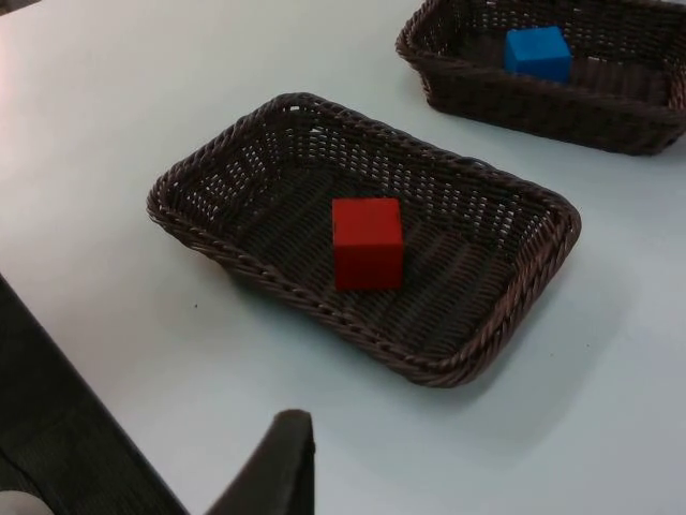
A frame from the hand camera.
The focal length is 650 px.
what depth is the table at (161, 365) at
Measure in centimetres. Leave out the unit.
47.2
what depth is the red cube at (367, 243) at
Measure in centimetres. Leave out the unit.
46.1
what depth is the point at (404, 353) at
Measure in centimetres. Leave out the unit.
40.1
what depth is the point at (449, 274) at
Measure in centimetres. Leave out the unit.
50.7
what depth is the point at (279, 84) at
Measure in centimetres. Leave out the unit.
71.4
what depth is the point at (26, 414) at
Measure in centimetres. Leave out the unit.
131.0
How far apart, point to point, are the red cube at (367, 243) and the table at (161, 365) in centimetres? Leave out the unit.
17.2
